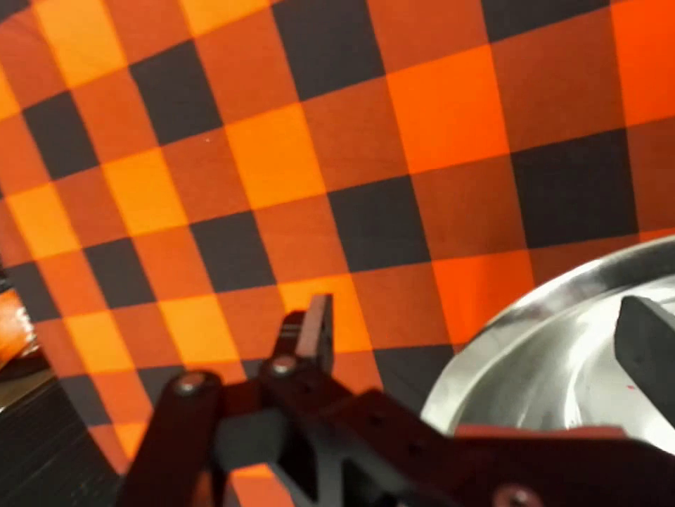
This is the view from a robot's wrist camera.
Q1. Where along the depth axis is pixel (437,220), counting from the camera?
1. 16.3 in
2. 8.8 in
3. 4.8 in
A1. 2

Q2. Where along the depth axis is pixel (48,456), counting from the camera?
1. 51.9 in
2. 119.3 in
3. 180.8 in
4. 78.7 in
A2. 1

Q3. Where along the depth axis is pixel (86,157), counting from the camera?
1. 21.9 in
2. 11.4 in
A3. 2

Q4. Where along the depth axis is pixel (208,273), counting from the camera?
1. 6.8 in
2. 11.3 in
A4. 2

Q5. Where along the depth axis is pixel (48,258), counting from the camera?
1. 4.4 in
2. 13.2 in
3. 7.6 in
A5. 2

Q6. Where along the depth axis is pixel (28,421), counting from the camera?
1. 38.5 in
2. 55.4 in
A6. 2

